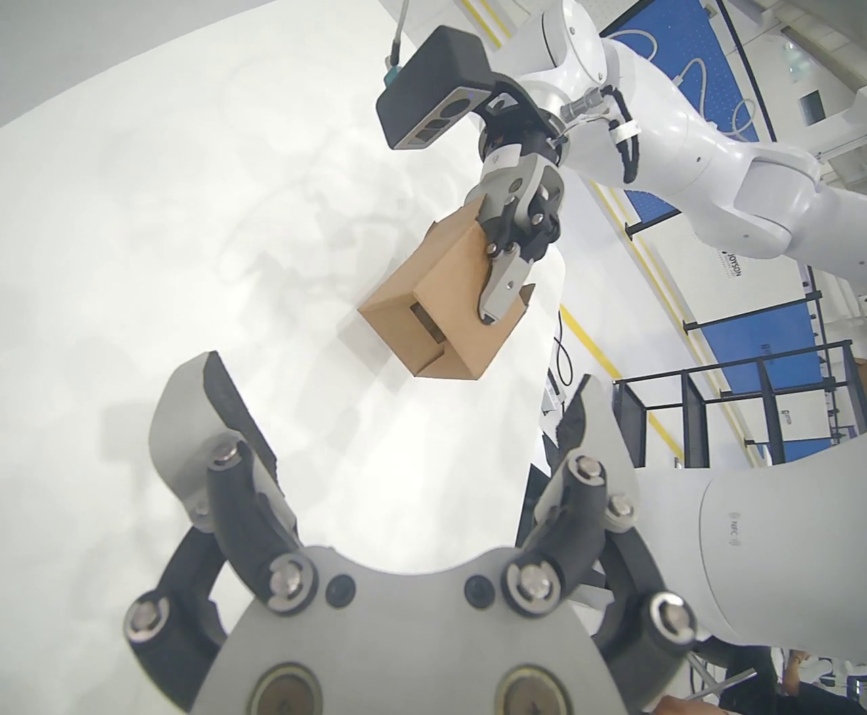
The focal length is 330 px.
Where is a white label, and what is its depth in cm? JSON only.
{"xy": [504, 157], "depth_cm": 23.4}
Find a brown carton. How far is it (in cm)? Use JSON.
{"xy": [423, 311], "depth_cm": 21.2}
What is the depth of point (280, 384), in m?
0.26
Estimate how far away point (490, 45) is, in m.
2.04
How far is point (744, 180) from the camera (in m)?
0.29
